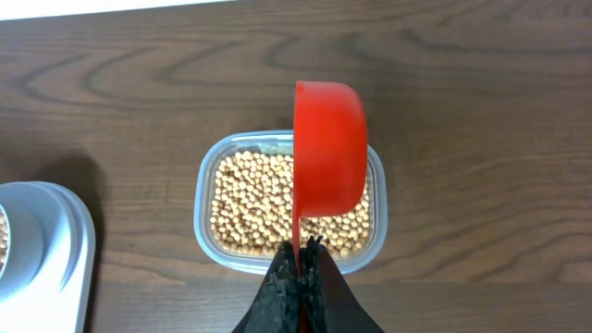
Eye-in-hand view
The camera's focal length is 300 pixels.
For this image, determine the depth of the surface at (563, 31). Roughly 34.4 cm
Depth-wise, the surface at (257, 210) or the surface at (103, 237): which comes first? The surface at (257, 210)
What's the depth to the surface at (288, 145)? Roughly 27.1 cm
What depth does the camera see the surface at (145, 170) at? Roughly 34.4 cm
the depth at the surface at (574, 209)? Roughly 29.5 cm
Please report the distance between the lens and the surface at (452, 289). Roughly 28.6 cm
The surface at (452, 289) is how far from the surface at (563, 31)? Roughly 32.2 cm
